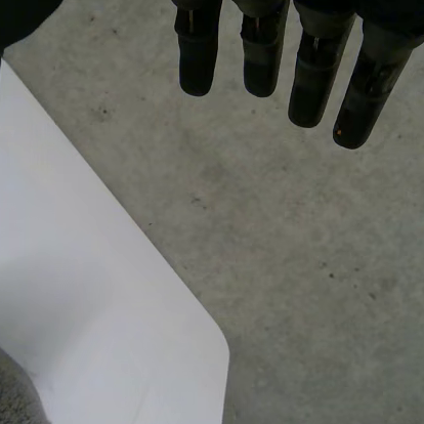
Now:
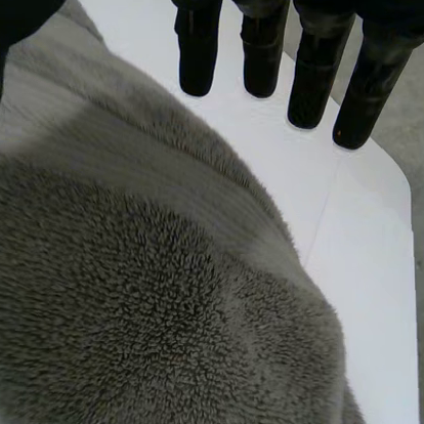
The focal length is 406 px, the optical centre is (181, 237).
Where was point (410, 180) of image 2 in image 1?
[230, 345]
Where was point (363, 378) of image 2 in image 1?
out of view
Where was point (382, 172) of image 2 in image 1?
[206, 343]
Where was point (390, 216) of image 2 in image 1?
[206, 393]
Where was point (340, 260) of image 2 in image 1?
out of view
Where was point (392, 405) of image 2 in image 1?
out of view
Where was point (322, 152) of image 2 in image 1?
[152, 333]
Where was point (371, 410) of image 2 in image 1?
out of view
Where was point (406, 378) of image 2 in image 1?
out of view
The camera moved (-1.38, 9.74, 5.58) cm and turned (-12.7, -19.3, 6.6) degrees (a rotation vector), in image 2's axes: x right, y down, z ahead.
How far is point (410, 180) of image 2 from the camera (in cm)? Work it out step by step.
Match in image 1: (230, 345)
Lens distortion: small
With the camera's turn undone = (230, 345) rotated by (12.7, 19.3, -6.6) degrees = (385, 243)
Disparity in y = 243 - 180 = 63 px
Pixels from centre = 243 - 237 = 6 px
Depth = (focal length * move down - pixels from centre * move ahead) / disparity = (406 * 9.74 - 6 * 5.58) / 63 = (3954.44 - 33.48) / 63 = 3920.96 / 63 = 62.2 cm
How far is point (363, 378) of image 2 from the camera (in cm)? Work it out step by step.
Match in image 1: out of view, so can't triangulate
Depth by eye ~ 27.1 cm
